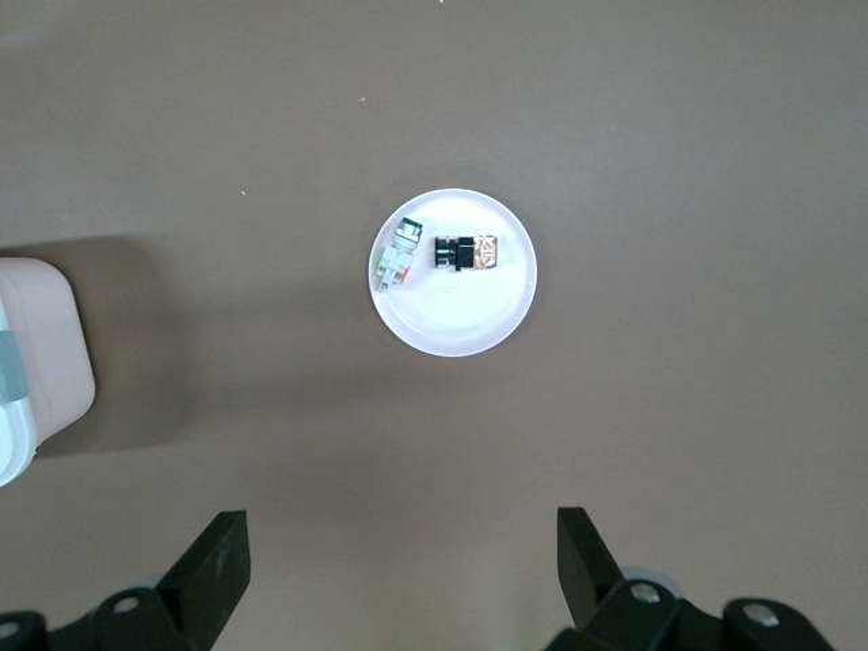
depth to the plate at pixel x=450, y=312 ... 60.2 cm
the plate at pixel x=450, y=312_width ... 18.6 cm
